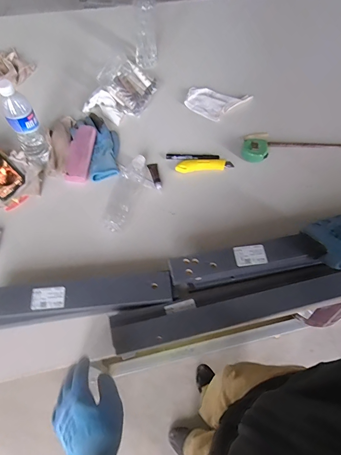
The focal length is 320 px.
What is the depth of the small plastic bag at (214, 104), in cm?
94.8
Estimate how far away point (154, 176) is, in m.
0.82
